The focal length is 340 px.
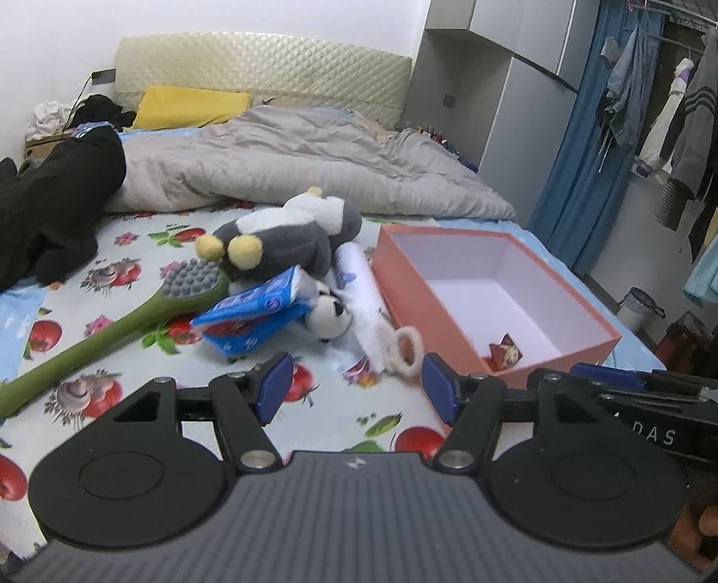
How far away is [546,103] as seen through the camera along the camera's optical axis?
1775 mm

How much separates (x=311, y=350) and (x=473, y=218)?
748 mm

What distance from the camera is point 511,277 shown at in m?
0.67

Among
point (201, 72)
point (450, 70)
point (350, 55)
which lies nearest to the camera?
point (201, 72)

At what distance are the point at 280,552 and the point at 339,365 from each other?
1.367 feet

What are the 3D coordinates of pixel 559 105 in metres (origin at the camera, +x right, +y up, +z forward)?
(1.428, 1.242, 1.813)

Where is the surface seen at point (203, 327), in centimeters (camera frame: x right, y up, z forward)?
(-19.5, -5.8, 39.3)

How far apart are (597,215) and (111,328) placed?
8.435ft

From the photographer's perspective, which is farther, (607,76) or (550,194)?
(550,194)

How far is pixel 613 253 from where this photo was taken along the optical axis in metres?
1.91

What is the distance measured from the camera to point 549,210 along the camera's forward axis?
7.405ft

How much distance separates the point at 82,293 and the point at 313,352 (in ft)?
1.36

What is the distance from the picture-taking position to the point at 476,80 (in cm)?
184.7

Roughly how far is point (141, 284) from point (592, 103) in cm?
268.2

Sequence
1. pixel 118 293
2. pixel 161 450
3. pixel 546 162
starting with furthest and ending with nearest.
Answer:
pixel 546 162 → pixel 118 293 → pixel 161 450

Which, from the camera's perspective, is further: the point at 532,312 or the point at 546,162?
the point at 546,162

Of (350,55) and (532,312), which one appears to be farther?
(350,55)

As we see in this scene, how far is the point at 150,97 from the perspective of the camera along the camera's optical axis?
1353 mm

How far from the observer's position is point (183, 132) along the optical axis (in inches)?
50.54

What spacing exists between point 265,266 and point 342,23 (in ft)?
6.29

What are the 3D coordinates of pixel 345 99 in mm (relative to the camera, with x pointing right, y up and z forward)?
(-73, 1110, 1841)

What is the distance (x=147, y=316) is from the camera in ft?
1.34

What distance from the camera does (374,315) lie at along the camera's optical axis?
1.500ft
